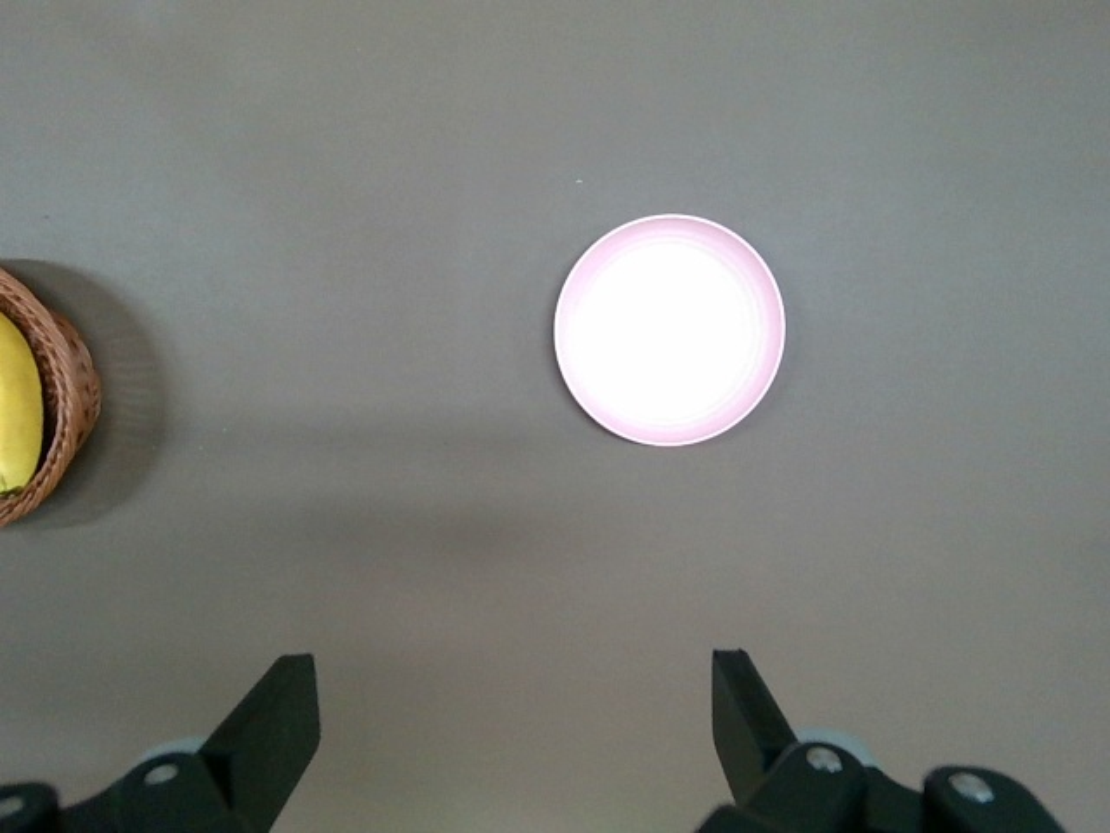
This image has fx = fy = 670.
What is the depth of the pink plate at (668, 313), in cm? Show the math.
True size ~ 19.6 cm
Opposite edges: (670, 216), (670, 445)
Size in the image = 445 - 216 = 229 px
Depth = focal length * true size / size in the image = 670 * 19.6 / 229 = 57.3 cm
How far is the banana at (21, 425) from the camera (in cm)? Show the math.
True size ~ 13.0 cm
Opposite edges: (21, 334), (21, 488)
Size in the image = 488 - 334 = 154 px
Depth = focal length * true size / size in the image = 670 * 13.0 / 154 = 56.6 cm
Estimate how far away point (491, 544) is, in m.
0.625
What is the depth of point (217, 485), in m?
0.628
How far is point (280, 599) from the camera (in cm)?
64.0
